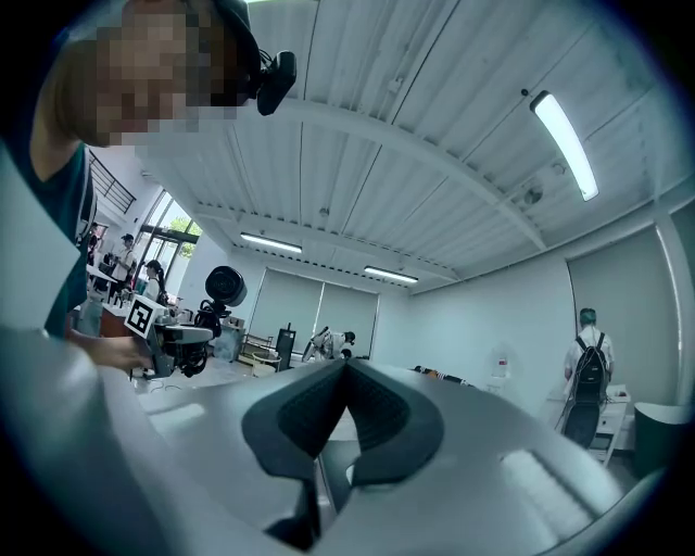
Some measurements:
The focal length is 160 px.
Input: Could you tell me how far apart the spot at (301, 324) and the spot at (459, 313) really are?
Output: 398 cm
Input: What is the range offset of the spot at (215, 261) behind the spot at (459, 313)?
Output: 96 cm
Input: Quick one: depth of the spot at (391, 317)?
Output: 482 cm
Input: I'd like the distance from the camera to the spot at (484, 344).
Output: 235 cm
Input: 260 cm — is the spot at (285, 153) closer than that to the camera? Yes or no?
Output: yes
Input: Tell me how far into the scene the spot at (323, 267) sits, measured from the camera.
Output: 471 cm
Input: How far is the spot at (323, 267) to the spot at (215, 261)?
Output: 326 cm
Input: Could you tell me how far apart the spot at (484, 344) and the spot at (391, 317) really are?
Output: 273 cm
